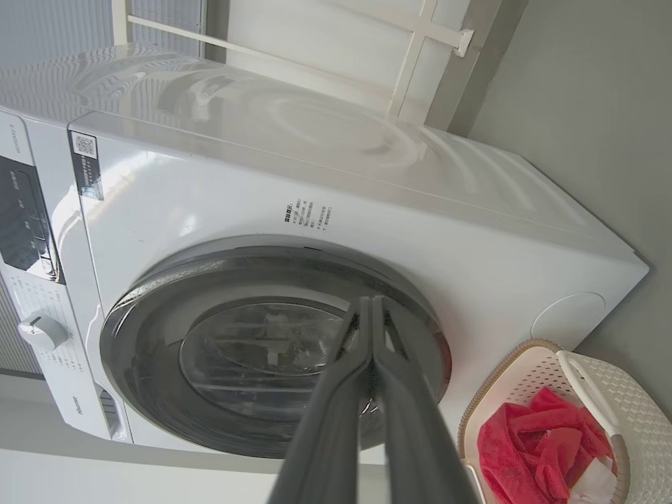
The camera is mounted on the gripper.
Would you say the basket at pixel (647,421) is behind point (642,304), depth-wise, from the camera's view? no
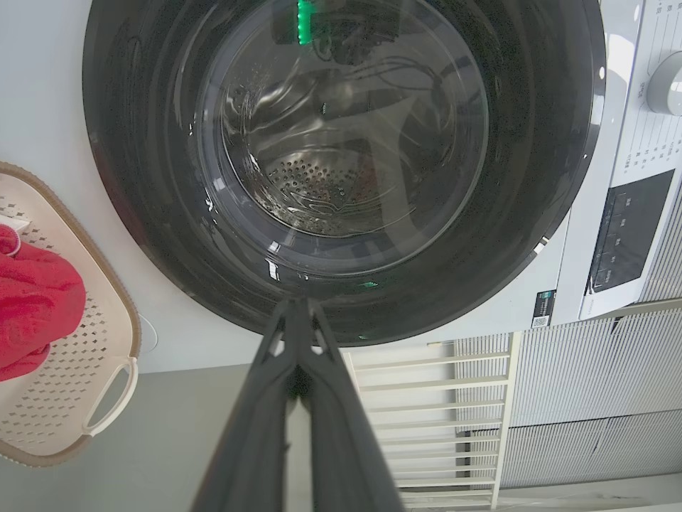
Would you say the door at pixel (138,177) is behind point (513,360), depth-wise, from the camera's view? no
